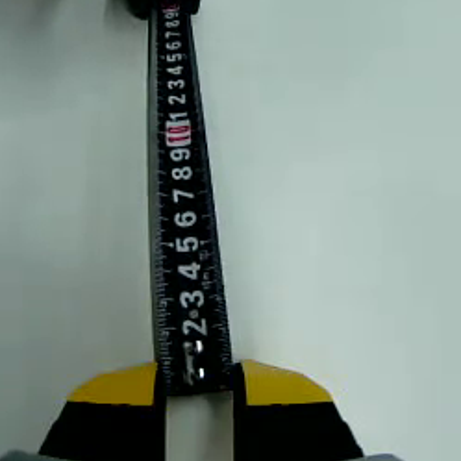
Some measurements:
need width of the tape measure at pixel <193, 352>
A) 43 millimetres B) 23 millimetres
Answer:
B) 23 millimetres
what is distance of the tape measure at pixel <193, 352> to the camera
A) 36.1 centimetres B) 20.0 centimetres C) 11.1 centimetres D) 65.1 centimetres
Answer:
C) 11.1 centimetres
